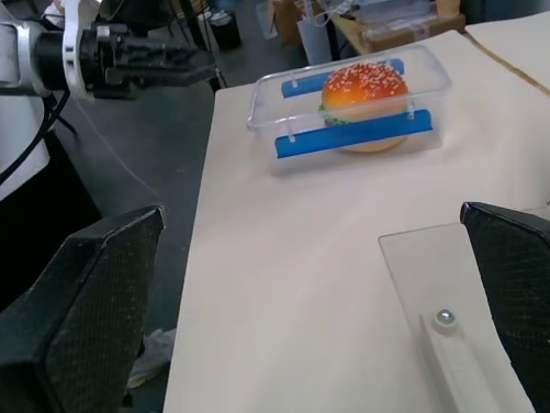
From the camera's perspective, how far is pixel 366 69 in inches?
15.74

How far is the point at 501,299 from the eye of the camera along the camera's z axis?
84mm

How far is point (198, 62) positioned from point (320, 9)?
1252 millimetres

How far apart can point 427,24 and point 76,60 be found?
841 millimetres

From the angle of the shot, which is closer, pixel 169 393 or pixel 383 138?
pixel 169 393

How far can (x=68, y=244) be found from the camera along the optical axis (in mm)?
75

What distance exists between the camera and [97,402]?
0.068 m

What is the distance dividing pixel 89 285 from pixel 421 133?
37.8 centimetres

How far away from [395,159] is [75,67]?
0.289m

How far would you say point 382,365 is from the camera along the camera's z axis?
249 millimetres

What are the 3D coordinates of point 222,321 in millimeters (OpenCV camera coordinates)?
(-37, 81, 313)

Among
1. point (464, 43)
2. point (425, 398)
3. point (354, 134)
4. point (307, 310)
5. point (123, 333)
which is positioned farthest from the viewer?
point (464, 43)

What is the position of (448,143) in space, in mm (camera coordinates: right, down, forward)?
(169, -61, 409)

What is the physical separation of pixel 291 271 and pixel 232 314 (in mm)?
54

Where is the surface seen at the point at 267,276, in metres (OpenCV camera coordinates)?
(-0.005, 0.053, 0.337)

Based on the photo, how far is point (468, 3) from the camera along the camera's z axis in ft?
2.972

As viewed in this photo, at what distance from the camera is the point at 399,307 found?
10.88 inches

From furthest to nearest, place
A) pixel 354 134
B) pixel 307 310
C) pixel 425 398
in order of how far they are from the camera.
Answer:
pixel 354 134
pixel 307 310
pixel 425 398

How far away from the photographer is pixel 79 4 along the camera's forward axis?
331 millimetres

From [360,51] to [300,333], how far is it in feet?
2.923

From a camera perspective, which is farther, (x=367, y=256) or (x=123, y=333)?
(x=367, y=256)

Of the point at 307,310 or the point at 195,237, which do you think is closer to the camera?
the point at 307,310

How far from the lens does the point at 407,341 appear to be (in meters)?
0.256
